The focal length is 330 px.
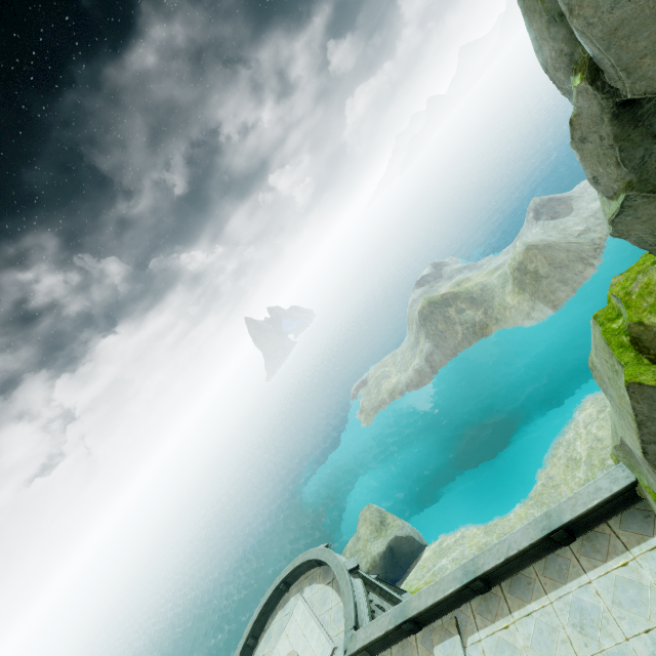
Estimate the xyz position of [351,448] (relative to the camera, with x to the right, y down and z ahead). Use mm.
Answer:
(3825, 19977, 54406)

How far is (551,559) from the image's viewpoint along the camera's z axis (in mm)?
11500

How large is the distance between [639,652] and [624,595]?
49.5 inches

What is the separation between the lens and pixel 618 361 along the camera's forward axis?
7555mm

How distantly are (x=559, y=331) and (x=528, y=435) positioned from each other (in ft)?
39.3

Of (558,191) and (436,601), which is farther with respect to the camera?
(558,191)

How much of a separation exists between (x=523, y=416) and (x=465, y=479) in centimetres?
904

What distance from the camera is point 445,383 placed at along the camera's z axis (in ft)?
149

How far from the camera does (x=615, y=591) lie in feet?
31.7

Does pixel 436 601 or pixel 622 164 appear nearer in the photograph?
pixel 622 164

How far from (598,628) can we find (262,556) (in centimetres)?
6975

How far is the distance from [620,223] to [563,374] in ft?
108

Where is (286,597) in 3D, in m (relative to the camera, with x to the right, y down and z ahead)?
(-2.89, 18.75, 22.86)

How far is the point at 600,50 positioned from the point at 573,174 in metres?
85.1

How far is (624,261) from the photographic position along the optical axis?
110 feet

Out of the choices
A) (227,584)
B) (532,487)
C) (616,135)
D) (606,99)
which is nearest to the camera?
(606,99)

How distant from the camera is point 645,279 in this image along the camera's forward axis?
751 cm

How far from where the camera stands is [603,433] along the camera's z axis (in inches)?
884

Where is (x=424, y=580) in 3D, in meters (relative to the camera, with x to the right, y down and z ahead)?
(7.16, 18.68, 24.25)

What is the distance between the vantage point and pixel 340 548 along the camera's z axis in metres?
44.9

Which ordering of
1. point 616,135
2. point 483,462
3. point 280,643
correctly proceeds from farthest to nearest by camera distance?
point 483,462 → point 280,643 → point 616,135

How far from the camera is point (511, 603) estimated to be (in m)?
11.6

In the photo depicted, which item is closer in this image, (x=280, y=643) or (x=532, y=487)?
(x=280, y=643)
